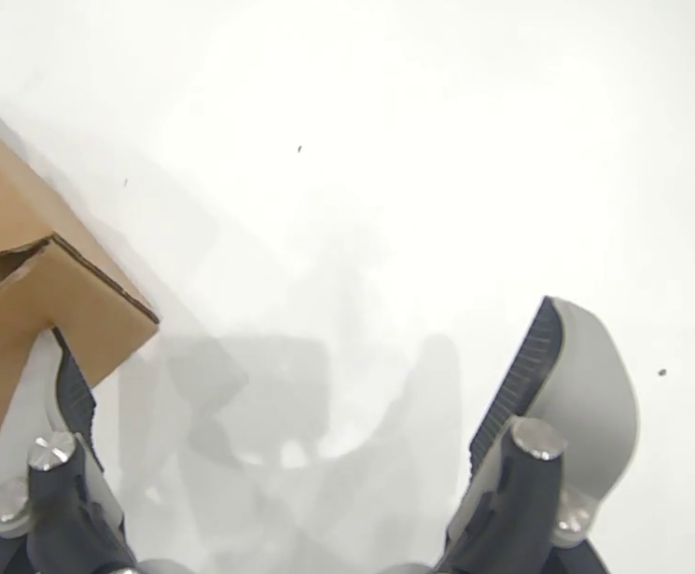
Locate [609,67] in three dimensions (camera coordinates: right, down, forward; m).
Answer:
(0.131, -0.109, 0.242)

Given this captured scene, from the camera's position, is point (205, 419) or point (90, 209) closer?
point (205, 419)

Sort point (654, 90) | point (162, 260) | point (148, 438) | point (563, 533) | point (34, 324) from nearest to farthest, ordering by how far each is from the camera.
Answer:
point (563, 533) < point (34, 324) < point (148, 438) < point (162, 260) < point (654, 90)

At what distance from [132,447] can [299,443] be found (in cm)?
6.2

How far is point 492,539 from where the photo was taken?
6.9 cm

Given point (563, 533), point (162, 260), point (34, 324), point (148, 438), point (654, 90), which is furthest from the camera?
point (654, 90)

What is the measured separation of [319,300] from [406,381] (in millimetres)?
46

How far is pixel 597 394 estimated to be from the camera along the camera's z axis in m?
0.081

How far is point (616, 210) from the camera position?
21.4 centimetres

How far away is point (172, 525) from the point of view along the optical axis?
0.476 ft

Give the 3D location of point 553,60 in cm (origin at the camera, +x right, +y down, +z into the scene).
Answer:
(10.3, -11.2, 23.9)

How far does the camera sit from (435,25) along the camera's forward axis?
0.237 meters

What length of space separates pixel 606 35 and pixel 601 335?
0.229 m

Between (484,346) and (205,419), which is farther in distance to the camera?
(484,346)

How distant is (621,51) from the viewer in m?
0.247

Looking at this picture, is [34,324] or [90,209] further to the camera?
[90,209]

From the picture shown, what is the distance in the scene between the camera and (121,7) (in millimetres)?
216

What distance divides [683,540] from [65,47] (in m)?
0.338

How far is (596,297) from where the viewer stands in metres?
0.198

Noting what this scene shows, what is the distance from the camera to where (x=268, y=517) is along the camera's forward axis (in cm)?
15.1

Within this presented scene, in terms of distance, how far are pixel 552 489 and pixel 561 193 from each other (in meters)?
0.169

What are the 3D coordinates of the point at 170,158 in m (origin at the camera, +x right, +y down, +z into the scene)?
(-0.076, -0.058, 0.192)

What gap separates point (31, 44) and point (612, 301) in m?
0.296
